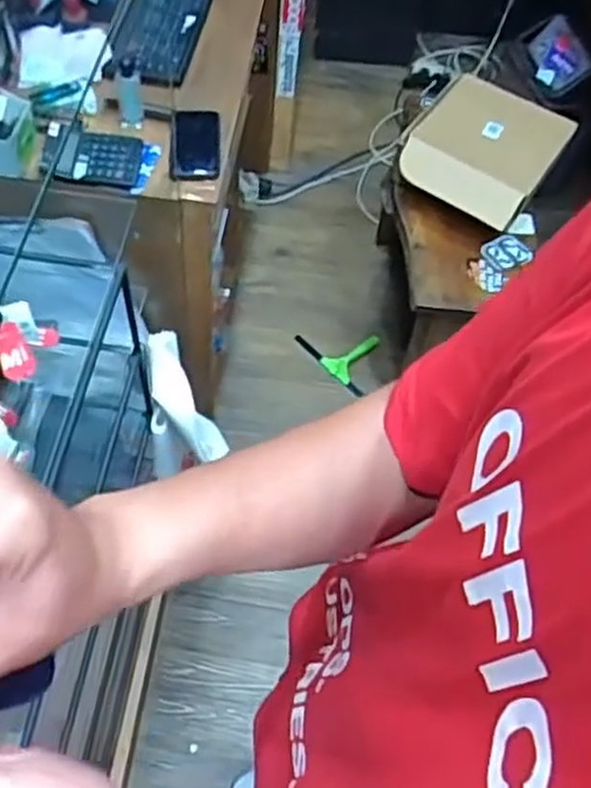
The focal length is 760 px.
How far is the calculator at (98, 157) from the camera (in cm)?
115.3
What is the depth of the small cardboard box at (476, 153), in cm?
149.8
